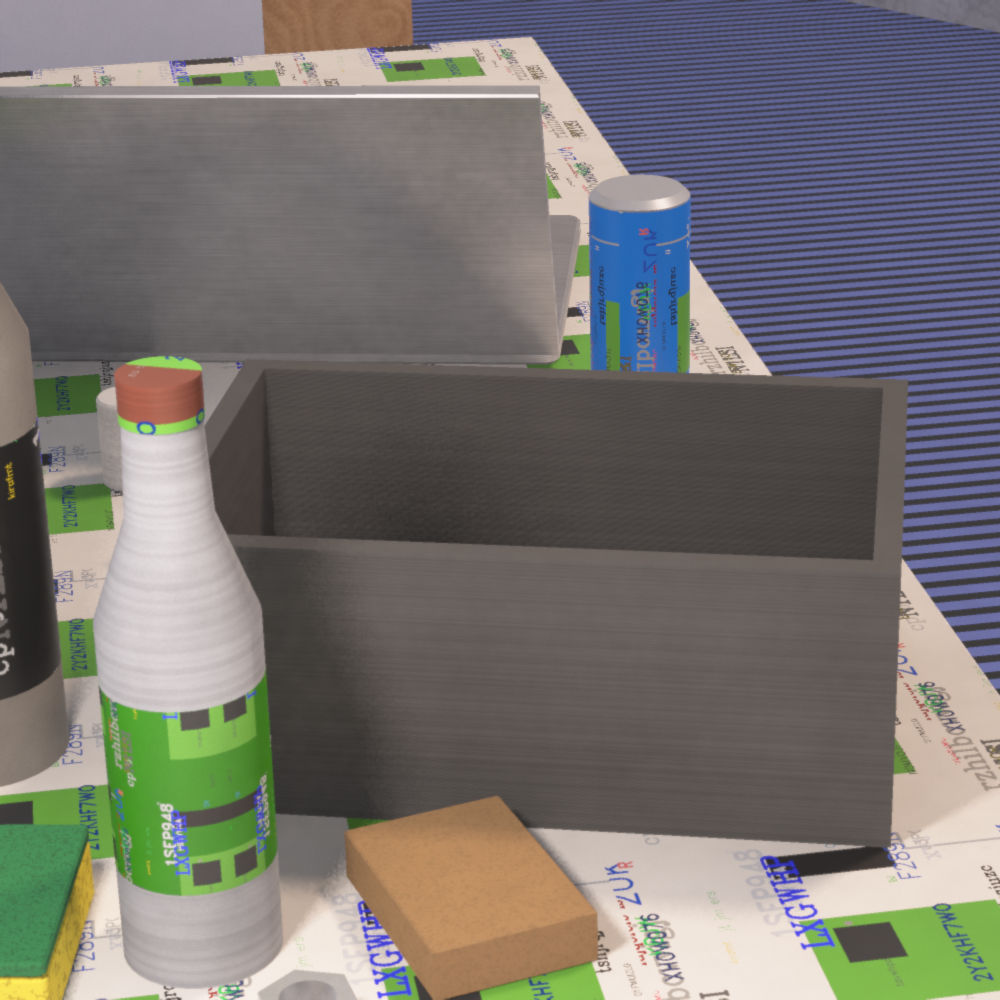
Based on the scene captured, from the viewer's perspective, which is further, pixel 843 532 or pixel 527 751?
pixel 843 532

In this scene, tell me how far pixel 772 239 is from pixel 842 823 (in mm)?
2802

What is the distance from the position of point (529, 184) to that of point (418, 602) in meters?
0.43

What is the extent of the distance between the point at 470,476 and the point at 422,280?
28.8 cm

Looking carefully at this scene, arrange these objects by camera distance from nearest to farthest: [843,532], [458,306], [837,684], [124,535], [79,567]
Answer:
[124,535]
[837,684]
[843,532]
[79,567]
[458,306]

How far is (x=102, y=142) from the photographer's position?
1448mm

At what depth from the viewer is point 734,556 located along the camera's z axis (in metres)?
1.06

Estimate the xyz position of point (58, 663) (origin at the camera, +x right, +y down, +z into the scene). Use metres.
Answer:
(-0.186, 0.069, 1.169)

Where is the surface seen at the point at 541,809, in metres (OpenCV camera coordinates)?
(0.017, 0.124, 1.112)

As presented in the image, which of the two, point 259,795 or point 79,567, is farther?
point 79,567

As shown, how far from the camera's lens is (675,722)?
108.7 cm

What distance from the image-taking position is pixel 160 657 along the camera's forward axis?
961 mm

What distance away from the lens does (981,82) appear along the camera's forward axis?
178.90 inches

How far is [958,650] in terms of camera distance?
1.25m

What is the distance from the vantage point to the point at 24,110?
1430mm

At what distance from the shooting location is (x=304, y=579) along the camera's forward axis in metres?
1.08

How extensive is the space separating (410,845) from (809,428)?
0.29m
